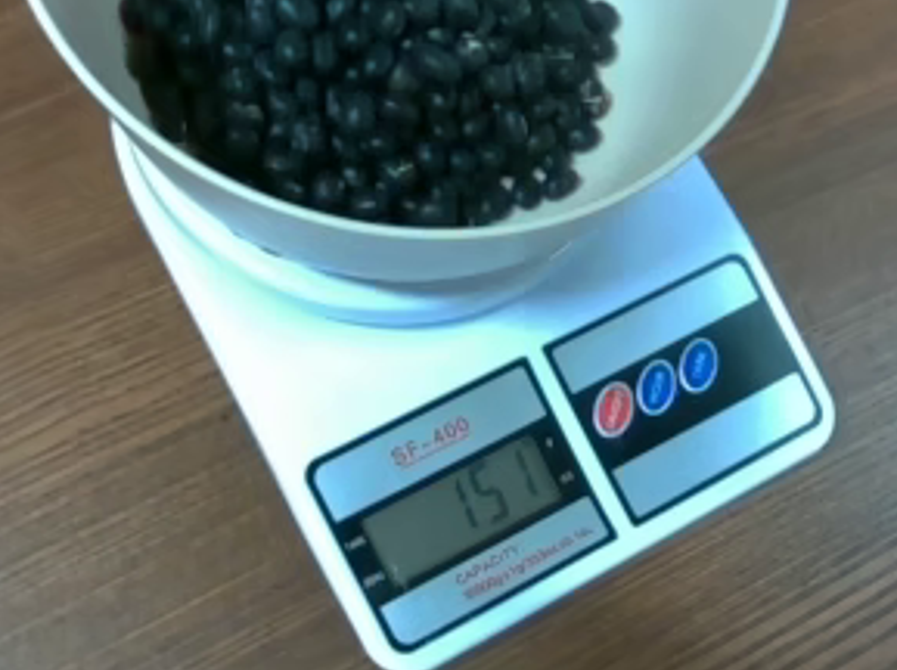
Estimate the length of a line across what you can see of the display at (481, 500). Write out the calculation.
Physical size ≈ 5.1 cm
Edge pixels: (380, 556), (546, 465)
Size in the image = √((546 − 380)² + (556 − 465)²) = 189 px
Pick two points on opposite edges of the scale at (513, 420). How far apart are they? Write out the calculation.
Physical size ≈ 14.9 cm
Edge pixels: (247, 415), (706, 174)
Size in the image = √((706 − 247)² + (415 − 174)²) = 518 px
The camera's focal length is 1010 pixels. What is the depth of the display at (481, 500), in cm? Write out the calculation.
Distance = focal length × physical size ÷ size in the image = 1010 × 5.1 ÷ 189 = 27.3 cm
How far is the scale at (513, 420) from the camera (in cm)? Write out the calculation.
Distance = focal length × physical size ÷ size in the image = 1010 × 14.9 ÷ 518 = 29.1 cm
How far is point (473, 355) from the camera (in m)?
0.274
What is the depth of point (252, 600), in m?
0.273
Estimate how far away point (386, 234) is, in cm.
19.0
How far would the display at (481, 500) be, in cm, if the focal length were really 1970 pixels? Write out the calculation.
Distance = focal length × physical size ÷ size in the image = 1970 × 5.1 ÷ 189 = 53.2 cm
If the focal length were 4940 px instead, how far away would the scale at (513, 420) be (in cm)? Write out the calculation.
Distance = focal length × physical size ÷ size in the image = 4940 × 14.9 ÷ 518 = 142.1 cm
